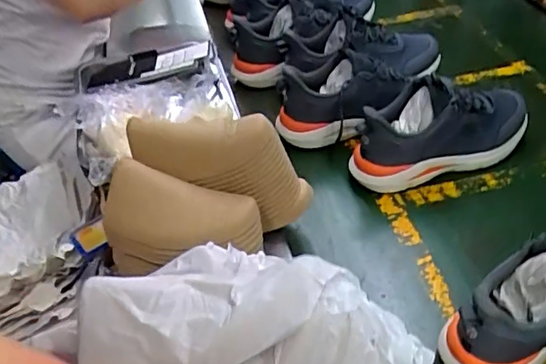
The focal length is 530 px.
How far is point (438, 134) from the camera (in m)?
0.810
